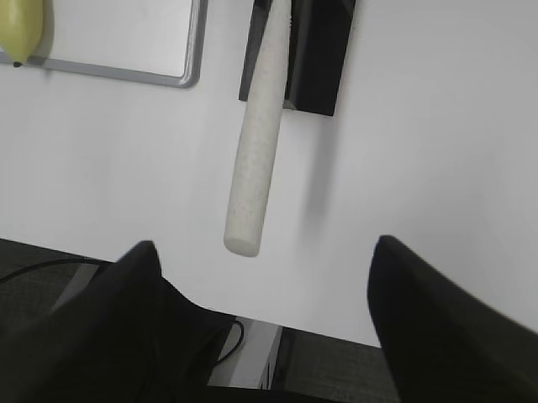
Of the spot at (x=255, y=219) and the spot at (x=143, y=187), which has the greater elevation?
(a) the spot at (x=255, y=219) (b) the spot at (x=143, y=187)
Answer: a
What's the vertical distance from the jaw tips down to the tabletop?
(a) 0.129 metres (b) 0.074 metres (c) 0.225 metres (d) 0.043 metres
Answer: c
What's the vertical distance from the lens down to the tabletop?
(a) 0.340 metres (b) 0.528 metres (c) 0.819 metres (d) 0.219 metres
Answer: a
